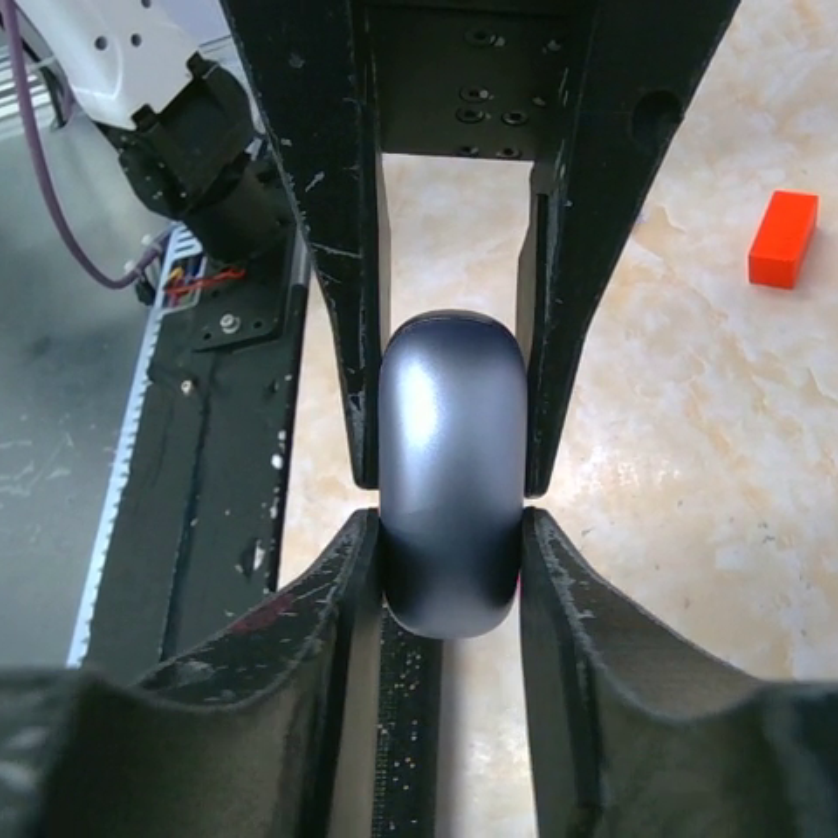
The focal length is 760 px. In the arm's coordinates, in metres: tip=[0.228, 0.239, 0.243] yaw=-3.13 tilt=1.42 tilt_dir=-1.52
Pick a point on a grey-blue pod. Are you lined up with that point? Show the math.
Grey-blue pod: pixel (454, 397)
Going straight down, the gripper lands at: (458, 528)
Error right in the image ≈ 0.007 m
Error up in the image ≈ 0.010 m
Image right, in the arm's axes = (cos(yaw), sin(yaw)) = (cos(-3.13), sin(-3.13)) = (-1.000, -0.012)
Image up, in the arm's axes = (-sin(yaw), cos(yaw)) = (0.012, -1.000)
Move = error right × image right + error up × image up = 0.007 × (-1.000, -0.012) + 0.010 × (0.012, -1.000) = (-0.007, -0.010) m
Goal = tip + move = (0.228, 0.239) + (-0.007, -0.010) = (0.221, 0.229) m
Length of the move = √((-0.007)² + (-0.010)²) = 0.012 m
Lined up (within 0.02 m)? 0.012 < 0.02, so yes
